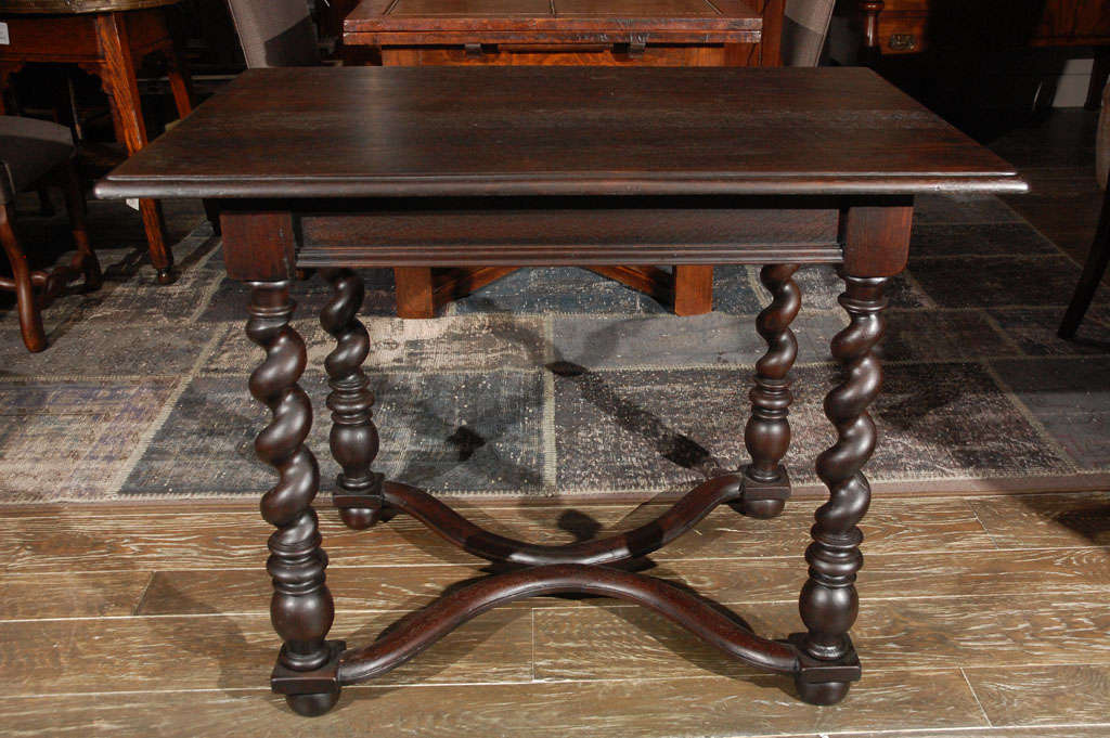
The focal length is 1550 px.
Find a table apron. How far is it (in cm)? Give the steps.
Pixel: (565, 238)
Edge pixels: (298, 238), (836, 234)
Apparent size = sqrt((836 - 298)**2 + (238 - 234)**2) = 538 px
Physical size ~ 62.6 cm
Depth = focal length * physical size / apparent size = 1550 * 62.6 / 538 = 180.4 cm
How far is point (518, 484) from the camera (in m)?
2.510
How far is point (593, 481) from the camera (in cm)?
251.3
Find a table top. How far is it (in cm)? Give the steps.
Pixel: (562, 140)
Edge pixels: (102, 180), (1002, 159)
Apparent size = sqrt((1002 - 102)**2 + (180 - 159)**2) = 900 px
Physical size ~ 110.0 cm
Depth = focal length * physical size / apparent size = 1550 * 110.0 / 900 = 189.4 cm
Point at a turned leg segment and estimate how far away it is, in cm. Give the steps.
Pixel: (293, 508)
Edge pixels: (270, 282), (313, 711)
Apparent size = sqrt((313 - 270)**2 + (711 - 282)**2) = 431 px
Physical size ~ 53.4 cm
Depth = focal length * physical size / apparent size = 1550 * 53.4 / 431 = 192.0 cm
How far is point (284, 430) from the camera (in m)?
1.872
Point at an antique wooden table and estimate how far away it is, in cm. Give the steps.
Pixel: (556, 215)
Edge pixels: (103, 194), (1022, 188)
Apparent size = sqrt((1022 - 103)**2 + (194 - 188)**2) = 919 px
Physical size ~ 111.5 cm
Depth = focal length * physical size / apparent size = 1550 * 111.5 / 919 = 188.1 cm
